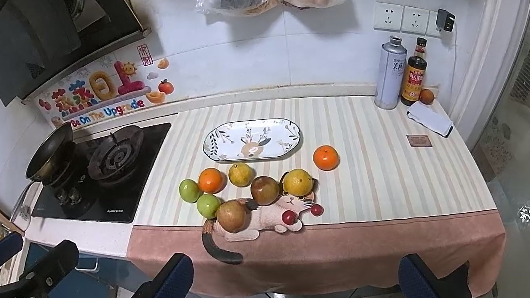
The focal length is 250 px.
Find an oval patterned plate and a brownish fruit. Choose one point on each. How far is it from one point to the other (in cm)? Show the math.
Oval patterned plate: pixel (265, 139), depth: about 69.4 cm
Brownish fruit: pixel (265, 189), depth: about 54.0 cm
Difference across the image: about 14.2 cm
Depth difference = 69.4 - 54.0 = 15.4 cm
Straight-line distance = sqrt(difference across the image^2 + depth difference^2) = sqrt(14.2^2 + 15.4^2) = 20.9 cm
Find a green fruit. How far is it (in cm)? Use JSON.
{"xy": [189, 189], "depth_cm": 56.2}
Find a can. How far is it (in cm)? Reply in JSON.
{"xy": [393, 54], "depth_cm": 59.8}
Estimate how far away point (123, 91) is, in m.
0.730
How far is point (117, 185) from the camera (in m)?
0.641
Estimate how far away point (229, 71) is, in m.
0.732
